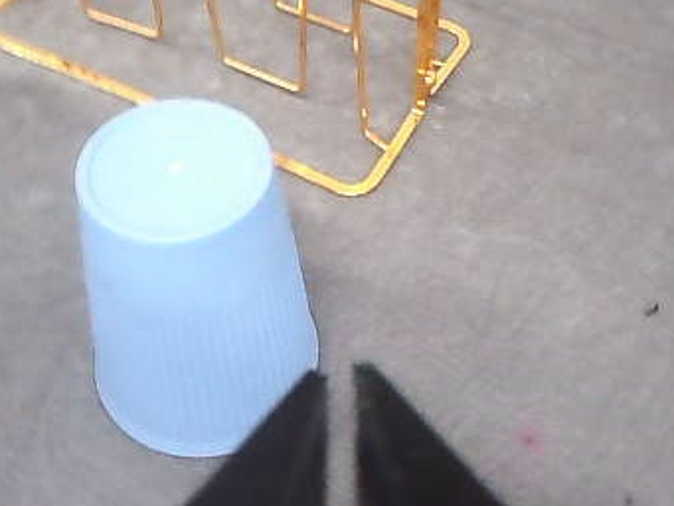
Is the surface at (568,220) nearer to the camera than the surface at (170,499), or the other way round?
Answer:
The surface at (170,499).
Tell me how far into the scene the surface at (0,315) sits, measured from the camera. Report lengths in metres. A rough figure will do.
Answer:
0.35 m.
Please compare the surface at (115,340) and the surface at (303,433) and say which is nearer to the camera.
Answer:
The surface at (303,433).
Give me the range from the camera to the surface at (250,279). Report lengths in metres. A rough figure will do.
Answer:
0.26 m.
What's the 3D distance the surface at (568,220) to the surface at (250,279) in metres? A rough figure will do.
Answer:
0.17 m.
